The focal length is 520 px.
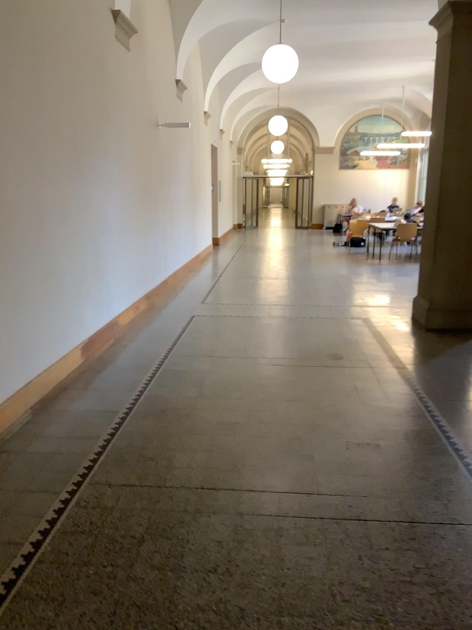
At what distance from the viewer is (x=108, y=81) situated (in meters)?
4.95

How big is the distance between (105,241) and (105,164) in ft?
2.31

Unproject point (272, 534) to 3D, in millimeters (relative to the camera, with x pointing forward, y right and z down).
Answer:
(2334, 169, 1006)

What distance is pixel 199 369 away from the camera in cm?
447

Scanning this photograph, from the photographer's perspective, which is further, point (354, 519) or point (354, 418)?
point (354, 418)

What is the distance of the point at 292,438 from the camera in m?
3.25

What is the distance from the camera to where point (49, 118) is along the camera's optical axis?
12.5 ft

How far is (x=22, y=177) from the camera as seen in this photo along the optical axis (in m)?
3.44

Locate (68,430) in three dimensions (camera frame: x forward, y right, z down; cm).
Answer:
(331, -105, 77)

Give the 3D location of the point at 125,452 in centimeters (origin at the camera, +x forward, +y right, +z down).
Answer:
(303, -63, 84)

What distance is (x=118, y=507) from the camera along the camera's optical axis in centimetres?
251

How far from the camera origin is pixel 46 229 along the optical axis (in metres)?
3.78

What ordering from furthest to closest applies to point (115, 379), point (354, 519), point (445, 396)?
point (115, 379) → point (445, 396) → point (354, 519)

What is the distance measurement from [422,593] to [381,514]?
0.52m

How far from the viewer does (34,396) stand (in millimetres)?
3771

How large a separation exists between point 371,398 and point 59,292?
2516 mm

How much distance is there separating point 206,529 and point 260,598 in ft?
1.68

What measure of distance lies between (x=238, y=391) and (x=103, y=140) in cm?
263

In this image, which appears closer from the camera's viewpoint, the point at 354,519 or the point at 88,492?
the point at 354,519

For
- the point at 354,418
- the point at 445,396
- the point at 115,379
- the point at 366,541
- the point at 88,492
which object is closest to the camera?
the point at 366,541

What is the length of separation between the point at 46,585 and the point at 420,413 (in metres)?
2.62

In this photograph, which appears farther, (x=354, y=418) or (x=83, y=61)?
(x=83, y=61)

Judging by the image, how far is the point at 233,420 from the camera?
3496 mm
